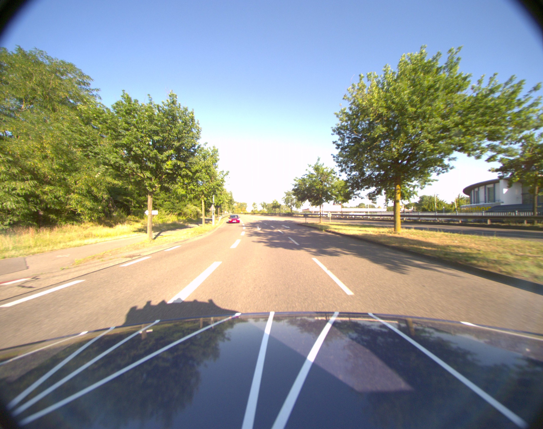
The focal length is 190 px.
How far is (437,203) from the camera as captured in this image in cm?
4076

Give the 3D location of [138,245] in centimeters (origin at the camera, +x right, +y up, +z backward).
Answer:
(-748, -163, -1066)

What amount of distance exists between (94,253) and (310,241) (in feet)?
36.5

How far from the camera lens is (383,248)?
25.9 feet

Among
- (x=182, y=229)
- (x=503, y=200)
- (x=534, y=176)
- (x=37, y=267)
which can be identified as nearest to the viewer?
(x=37, y=267)

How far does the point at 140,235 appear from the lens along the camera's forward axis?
1526 centimetres

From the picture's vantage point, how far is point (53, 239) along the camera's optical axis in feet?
37.0

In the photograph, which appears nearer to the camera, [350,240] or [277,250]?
[277,250]

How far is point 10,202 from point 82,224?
252 inches

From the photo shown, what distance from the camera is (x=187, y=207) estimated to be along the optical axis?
1590 inches

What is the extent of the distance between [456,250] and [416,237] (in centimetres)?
341

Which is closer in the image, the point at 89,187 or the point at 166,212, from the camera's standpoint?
the point at 89,187

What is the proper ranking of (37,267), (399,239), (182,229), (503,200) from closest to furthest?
(37,267)
(399,239)
(182,229)
(503,200)

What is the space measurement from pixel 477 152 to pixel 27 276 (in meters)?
16.6

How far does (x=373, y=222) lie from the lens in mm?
25376

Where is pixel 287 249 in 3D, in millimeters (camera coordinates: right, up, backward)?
(708, -1583, -9260)

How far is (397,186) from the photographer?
430 inches

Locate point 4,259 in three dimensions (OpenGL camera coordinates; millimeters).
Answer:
(-11000, -1766, -7836)

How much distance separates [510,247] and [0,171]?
80.1 ft

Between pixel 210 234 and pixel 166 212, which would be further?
pixel 166 212

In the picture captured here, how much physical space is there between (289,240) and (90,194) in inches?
633

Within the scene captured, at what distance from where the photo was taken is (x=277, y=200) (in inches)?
2832

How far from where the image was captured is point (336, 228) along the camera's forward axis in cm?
1721
